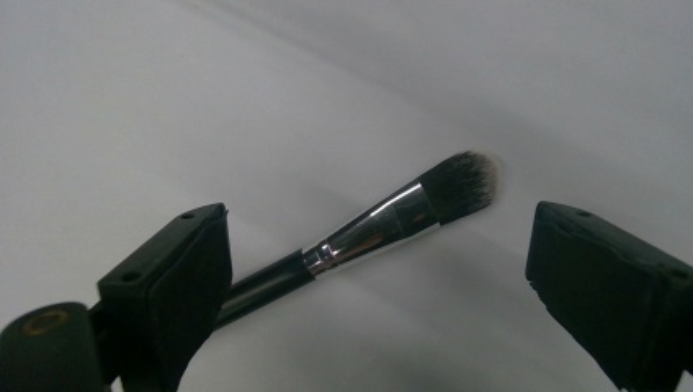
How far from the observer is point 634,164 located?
12.0 centimetres

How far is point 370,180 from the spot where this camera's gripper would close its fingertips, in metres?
0.022

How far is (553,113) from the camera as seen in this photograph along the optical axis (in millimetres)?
124

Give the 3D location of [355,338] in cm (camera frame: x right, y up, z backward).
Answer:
(0.3, -5.2, -12.8)

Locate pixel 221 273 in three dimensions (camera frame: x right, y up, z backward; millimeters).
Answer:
(-32, -20, -91)

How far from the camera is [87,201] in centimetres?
14.3

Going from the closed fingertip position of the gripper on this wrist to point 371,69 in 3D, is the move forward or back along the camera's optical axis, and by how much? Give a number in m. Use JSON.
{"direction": "forward", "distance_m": 0.020}

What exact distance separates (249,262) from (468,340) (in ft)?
0.276

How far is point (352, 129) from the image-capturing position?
0.132m

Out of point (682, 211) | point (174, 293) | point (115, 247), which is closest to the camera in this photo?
point (174, 293)

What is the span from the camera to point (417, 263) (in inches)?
5.02

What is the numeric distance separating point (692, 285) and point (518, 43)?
0.323ft

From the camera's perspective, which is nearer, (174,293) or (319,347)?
(174,293)

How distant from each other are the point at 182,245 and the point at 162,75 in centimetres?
9.9

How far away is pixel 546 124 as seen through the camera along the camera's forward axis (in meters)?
0.124

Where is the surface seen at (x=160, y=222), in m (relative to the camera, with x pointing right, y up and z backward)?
(-0.073, -0.011, -0.139)

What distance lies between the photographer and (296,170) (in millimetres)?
134

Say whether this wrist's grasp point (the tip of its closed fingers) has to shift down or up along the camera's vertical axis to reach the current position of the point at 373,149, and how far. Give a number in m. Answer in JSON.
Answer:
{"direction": "up", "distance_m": 0.024}

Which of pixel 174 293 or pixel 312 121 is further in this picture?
pixel 312 121

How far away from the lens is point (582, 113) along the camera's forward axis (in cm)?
12.3

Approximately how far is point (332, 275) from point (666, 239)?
114 millimetres

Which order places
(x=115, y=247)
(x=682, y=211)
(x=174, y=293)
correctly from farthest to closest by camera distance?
(x=115, y=247)
(x=682, y=211)
(x=174, y=293)

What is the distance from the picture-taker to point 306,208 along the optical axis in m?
0.133

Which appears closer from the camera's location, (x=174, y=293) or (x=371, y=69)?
(x=174, y=293)

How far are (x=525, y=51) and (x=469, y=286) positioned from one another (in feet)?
0.282

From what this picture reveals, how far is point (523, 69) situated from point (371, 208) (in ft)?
0.240

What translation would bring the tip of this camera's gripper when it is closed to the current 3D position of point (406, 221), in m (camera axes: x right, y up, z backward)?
(0.012, -0.002, -0.009)
